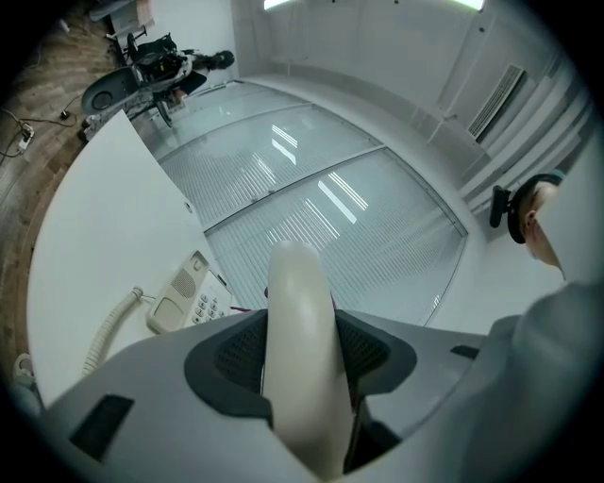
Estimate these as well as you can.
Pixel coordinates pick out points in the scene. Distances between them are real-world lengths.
A straight line from the point at (408,314) to the point at (422,298) would be 13.9 cm long.
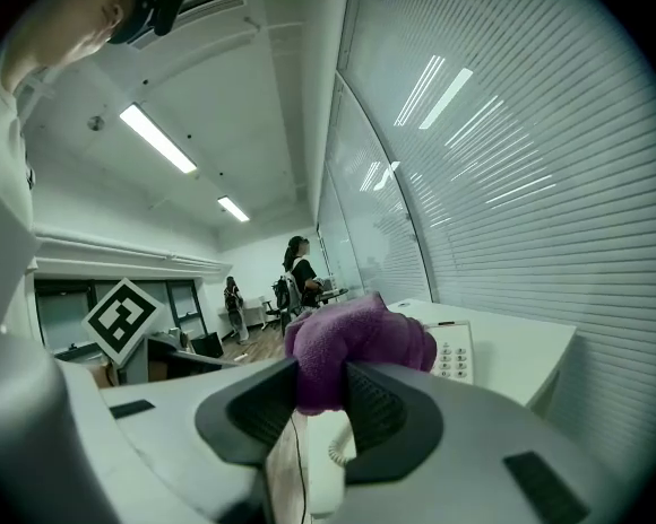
A straight line from the point at (174,308) to the point at (273,186) would be 363.7 cm long.
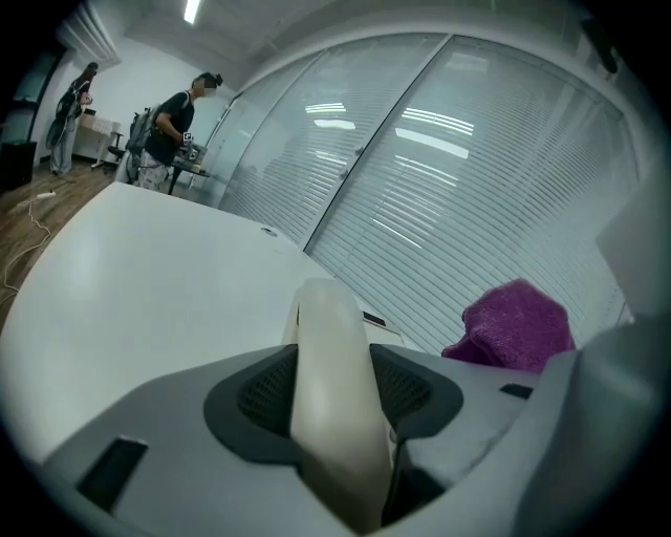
A straight line from the point at (277,290) to the point at (277,254) would be 17.8 cm long.
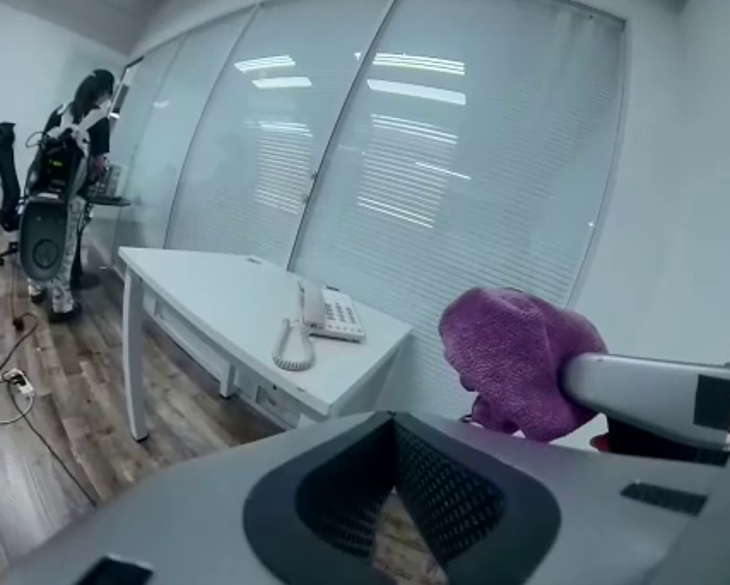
A straight line from the point at (621,173) to the point at (563,255) would be 39.8 cm long.
